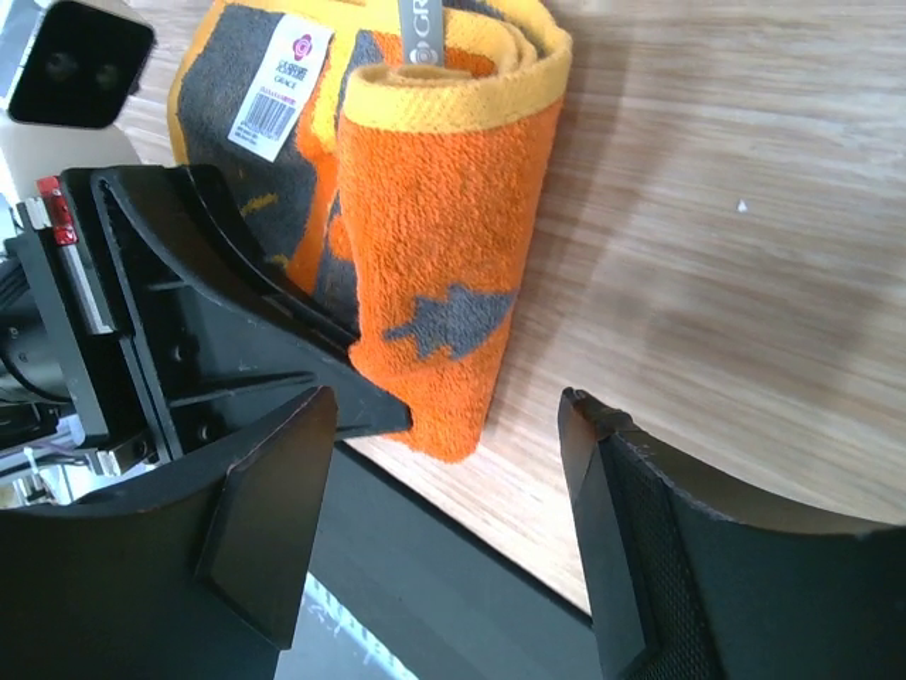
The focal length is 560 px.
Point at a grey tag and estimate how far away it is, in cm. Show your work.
Location: (429, 27)
Opposite edges: (401, 33), (442, 33)
Span in the image = 442 - 401 = 41 px
Actual span ≈ 1.1 cm
Depth = focal length · actual span / span in the image = 560 · 1.1 / 41 = 15.0 cm
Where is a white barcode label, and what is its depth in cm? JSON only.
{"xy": [290, 67], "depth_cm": 18.9}
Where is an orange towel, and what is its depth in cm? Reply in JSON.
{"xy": [394, 204], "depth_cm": 13.3}
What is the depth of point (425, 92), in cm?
11.6
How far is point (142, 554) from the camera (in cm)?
6.0
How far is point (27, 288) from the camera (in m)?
0.184
